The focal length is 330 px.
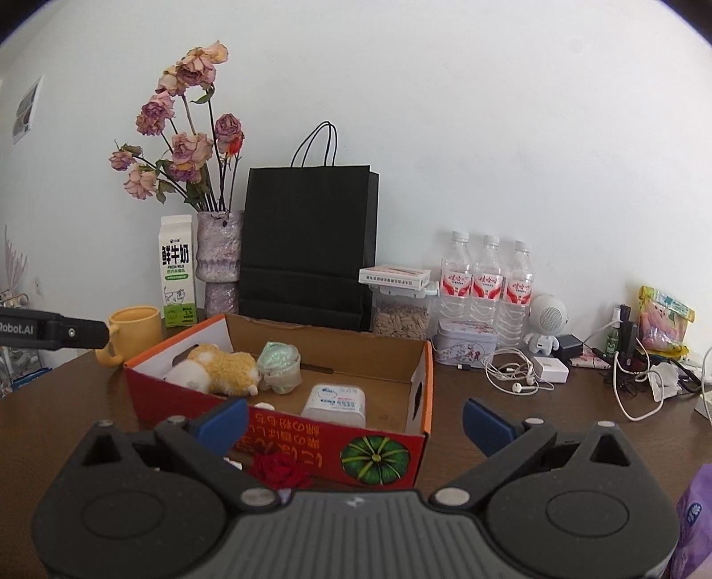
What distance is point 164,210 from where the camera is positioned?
0.761 metres

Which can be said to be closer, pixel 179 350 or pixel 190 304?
pixel 179 350

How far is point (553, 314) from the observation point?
559 mm

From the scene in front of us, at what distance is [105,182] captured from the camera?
31.12 inches

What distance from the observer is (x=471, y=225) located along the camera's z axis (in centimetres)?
61.7

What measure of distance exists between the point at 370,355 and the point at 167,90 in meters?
0.626

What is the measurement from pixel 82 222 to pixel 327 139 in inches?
38.11

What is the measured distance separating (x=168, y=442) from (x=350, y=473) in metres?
0.232

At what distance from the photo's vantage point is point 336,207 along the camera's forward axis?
0.556 metres

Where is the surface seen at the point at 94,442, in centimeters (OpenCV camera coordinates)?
(-6.9, 3.2, 6.2)

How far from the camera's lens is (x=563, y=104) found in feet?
1.618

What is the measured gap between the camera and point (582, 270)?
58.2 centimetres

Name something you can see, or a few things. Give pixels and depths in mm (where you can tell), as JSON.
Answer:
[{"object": "white tissue pack", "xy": [335, 402], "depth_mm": 337}, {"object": "white earphone cable", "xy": [516, 373]}]

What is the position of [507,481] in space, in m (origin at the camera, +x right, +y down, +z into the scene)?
(0.033, 0.035, 0.061)

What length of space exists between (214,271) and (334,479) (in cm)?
50.8

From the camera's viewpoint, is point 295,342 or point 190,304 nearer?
point 295,342

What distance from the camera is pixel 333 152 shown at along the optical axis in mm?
632
